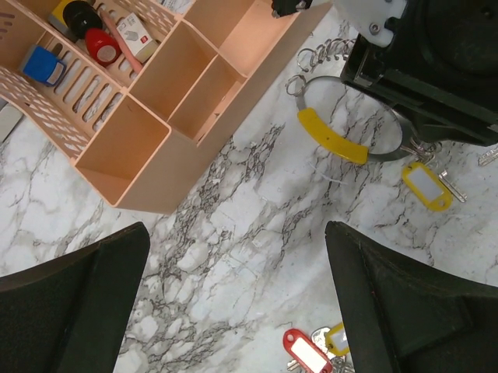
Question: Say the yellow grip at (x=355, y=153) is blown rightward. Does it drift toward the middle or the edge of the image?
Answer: the edge

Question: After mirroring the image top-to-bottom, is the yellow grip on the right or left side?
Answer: right

